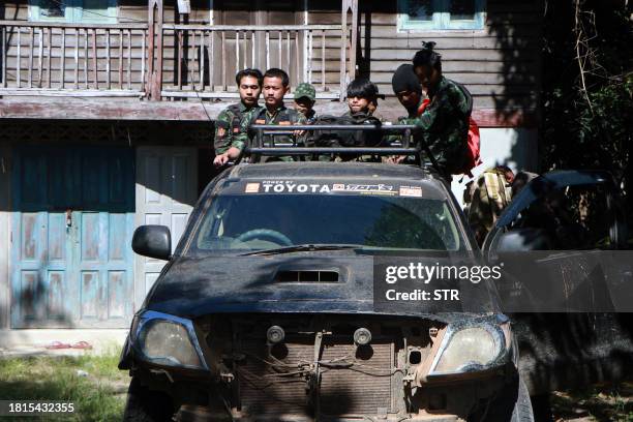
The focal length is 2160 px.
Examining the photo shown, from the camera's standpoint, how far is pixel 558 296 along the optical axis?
12.5 m

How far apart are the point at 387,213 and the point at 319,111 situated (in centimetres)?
1319

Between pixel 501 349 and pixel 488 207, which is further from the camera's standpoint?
pixel 488 207

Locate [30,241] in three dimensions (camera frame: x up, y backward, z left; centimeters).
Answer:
(-39, -2766, 366)

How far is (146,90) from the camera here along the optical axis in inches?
1001

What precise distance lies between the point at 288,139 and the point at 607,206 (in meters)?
4.56

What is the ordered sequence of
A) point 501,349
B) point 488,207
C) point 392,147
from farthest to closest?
point 488,207 > point 392,147 > point 501,349

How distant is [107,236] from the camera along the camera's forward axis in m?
27.8

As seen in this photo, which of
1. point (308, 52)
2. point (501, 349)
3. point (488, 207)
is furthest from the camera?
point (308, 52)

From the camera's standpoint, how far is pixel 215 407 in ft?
31.6

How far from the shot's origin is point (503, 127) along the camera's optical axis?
89.0 ft

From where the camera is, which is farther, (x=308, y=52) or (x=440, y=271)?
(x=308, y=52)

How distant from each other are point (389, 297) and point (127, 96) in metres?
17.4

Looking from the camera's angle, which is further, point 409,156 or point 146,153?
point 146,153

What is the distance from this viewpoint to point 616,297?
12.5 metres

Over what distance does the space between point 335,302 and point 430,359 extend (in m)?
0.51

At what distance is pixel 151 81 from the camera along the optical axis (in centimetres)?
2520

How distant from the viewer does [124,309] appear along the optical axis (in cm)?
2770

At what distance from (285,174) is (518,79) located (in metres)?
15.5

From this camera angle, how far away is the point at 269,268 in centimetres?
1061

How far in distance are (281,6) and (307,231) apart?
16605mm

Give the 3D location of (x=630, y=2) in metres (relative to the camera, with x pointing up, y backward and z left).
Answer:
(2.91, -30.17, -4.39)

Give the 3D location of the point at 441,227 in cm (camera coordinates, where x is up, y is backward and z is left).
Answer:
(-9, -1187, -69)
